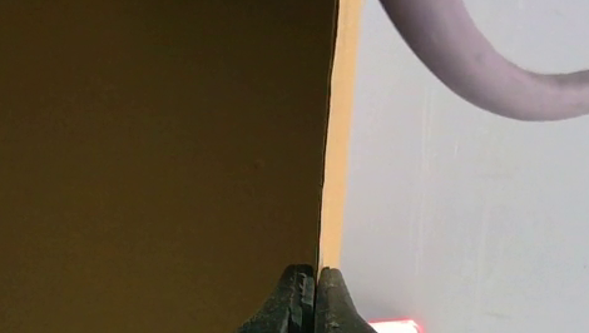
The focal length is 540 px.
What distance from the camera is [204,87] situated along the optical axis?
0.509 ft

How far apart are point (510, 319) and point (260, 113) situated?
491mm

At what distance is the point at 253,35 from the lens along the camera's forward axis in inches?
5.87

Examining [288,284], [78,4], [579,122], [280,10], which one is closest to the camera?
[288,284]

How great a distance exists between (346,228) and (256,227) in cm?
43.8

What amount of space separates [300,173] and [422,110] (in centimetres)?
44.3

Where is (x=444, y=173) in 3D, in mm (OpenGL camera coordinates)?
(158, -8, -561)

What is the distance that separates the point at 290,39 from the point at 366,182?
17.47 inches

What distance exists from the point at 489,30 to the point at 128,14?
0.473 metres

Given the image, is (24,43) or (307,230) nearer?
(307,230)

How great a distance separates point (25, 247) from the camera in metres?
0.182

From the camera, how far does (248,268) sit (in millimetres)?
156

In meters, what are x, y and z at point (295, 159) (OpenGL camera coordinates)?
(0.001, 0.002, -0.148)

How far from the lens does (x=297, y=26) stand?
0.474ft

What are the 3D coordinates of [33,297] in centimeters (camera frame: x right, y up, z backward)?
(-8.6, -4.4, -18.4)

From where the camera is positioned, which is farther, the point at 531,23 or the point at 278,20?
the point at 531,23

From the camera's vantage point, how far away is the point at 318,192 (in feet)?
0.483

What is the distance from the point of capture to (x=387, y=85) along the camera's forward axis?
1.886 feet

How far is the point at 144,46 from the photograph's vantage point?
6.31 inches

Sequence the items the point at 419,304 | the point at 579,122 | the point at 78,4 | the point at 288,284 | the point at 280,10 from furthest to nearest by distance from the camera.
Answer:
the point at 419,304 → the point at 579,122 → the point at 78,4 → the point at 280,10 → the point at 288,284

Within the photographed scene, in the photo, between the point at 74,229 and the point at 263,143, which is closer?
the point at 263,143

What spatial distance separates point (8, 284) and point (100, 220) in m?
0.046

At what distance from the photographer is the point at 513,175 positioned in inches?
21.43
